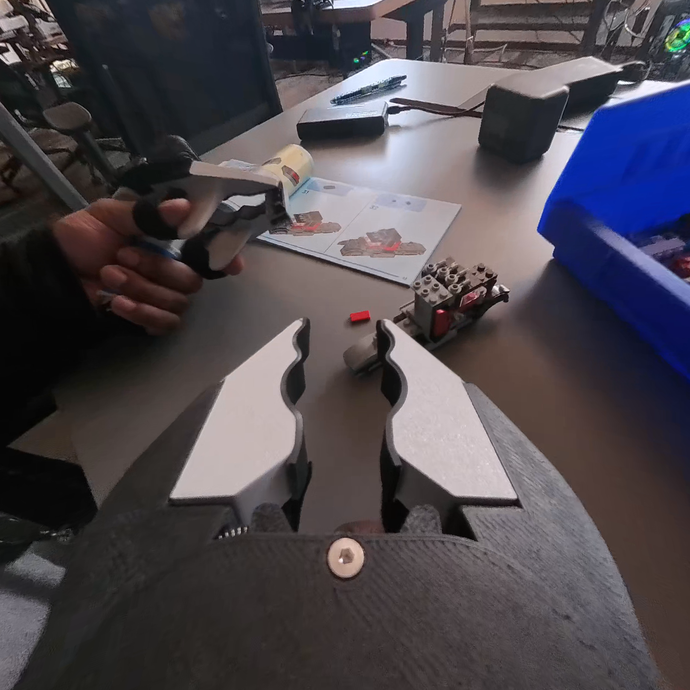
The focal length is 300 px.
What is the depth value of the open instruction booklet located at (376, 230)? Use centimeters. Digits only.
31.1

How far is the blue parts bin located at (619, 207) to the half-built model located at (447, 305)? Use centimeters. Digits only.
17.4

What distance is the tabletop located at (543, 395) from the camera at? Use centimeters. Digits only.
19.1

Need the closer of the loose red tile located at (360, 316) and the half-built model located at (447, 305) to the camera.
half-built model

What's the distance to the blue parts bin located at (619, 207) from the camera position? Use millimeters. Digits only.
232

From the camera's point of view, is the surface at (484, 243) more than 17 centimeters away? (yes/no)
Yes

